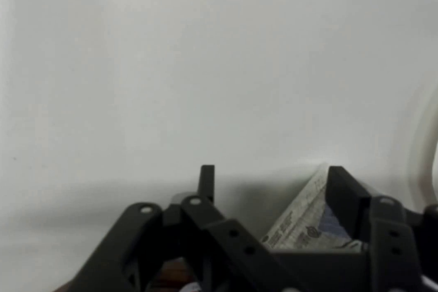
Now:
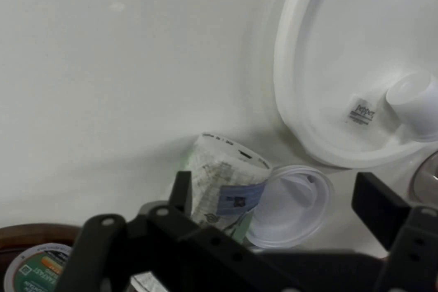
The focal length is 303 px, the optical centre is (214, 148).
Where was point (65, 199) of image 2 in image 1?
hidden
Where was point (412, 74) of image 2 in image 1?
out of view
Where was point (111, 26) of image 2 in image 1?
[310, 79]
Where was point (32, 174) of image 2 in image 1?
hidden
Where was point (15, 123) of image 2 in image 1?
[197, 156]
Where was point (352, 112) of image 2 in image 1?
out of view
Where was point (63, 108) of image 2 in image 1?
[242, 148]
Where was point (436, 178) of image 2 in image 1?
out of view
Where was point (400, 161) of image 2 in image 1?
out of view
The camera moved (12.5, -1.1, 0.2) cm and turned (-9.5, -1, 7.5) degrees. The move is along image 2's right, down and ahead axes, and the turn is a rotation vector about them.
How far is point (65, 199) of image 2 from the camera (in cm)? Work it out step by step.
Same point in image 1: hidden, so can't triangulate
Depth by eye ≈ 24.1 cm
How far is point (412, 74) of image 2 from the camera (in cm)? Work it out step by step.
Same point in image 1: out of view, so can't triangulate
Depth by eye ≈ 25.9 cm
